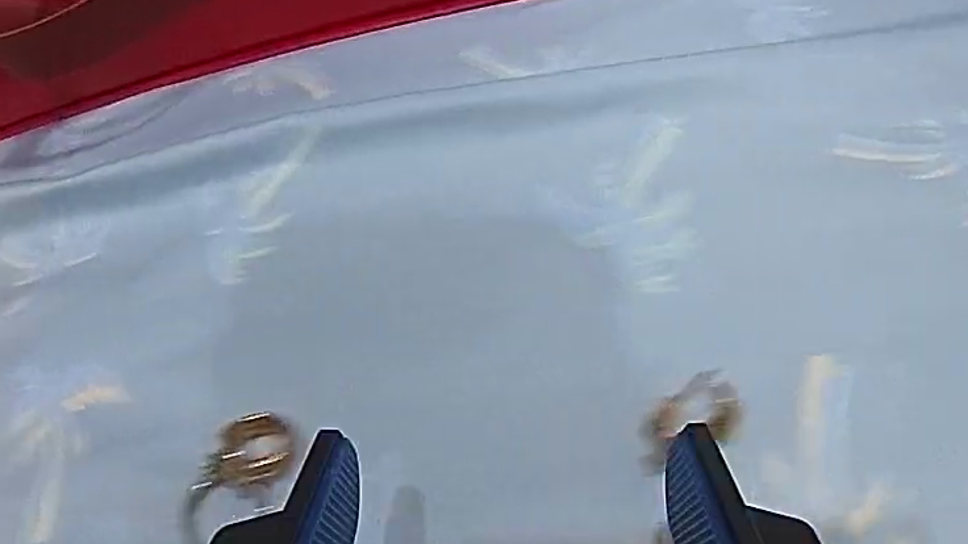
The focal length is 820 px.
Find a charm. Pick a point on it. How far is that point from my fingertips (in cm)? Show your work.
Where the fingertips would meet: at (518, 476), depth ≈ 12.9 cm
Charm: at (706, 402), depth ≈ 15.3 cm
Forward = object depth - fingertip depth = 15.3 - 12.9 = 2.4 cm
Right of the fingertips ≈ 3.7 cm
Down from the fingertips ≈ -0.7 cm
Distance = √(forward² + right² + down²) = √(2.4² + 3.7² + (-0.7)²) = 4.5 cm
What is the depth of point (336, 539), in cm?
10.6
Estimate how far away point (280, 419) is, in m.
0.17
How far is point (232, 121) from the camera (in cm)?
26.4
